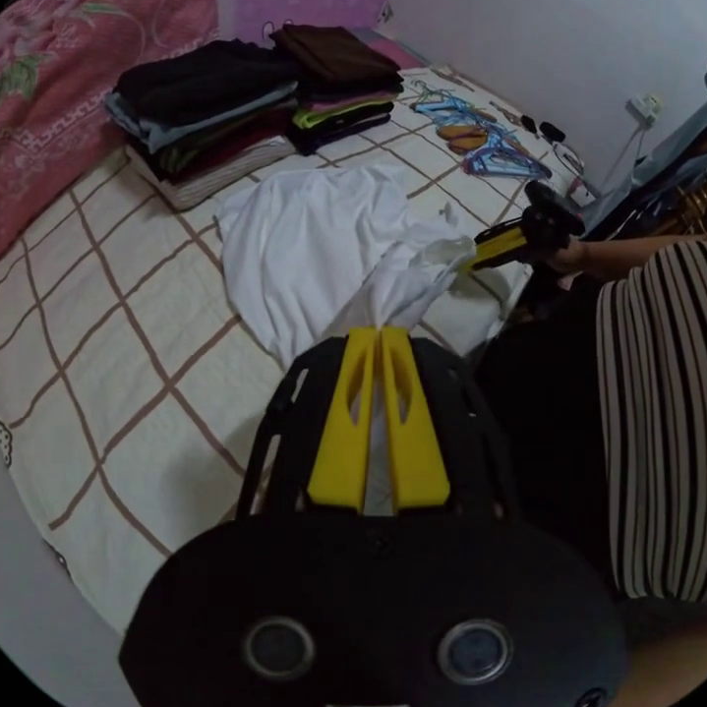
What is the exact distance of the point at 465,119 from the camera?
747 mm

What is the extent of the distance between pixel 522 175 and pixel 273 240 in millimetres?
865

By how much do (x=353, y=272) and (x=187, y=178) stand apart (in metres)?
0.37

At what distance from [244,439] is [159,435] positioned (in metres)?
0.13

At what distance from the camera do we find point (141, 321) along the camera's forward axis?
38.3 centimetres

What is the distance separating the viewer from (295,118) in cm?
47.6

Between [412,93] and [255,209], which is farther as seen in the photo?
[412,93]

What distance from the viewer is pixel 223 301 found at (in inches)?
16.36

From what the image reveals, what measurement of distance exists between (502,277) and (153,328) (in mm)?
691

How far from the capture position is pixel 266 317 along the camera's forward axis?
419 mm

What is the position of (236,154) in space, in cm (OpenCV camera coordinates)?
(-24.7, -40.0, 44.8)

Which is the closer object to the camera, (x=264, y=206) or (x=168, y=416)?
(x=168, y=416)

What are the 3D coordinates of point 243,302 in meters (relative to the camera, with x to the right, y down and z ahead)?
(-0.177, -0.079, 0.419)

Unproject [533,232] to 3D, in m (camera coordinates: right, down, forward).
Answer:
(0.270, -0.178, 0.336)

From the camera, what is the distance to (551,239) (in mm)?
324

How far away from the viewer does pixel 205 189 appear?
45.3 centimetres

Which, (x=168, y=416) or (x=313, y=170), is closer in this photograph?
(x=168, y=416)

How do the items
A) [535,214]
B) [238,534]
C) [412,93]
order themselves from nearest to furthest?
1. [238,534]
2. [535,214]
3. [412,93]

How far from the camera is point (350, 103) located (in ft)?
1.64

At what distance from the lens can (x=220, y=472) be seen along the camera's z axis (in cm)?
34.9

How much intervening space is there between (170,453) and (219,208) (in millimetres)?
450

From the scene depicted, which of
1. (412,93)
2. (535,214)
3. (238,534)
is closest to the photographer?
(238,534)

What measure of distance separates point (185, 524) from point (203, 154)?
0.61 meters
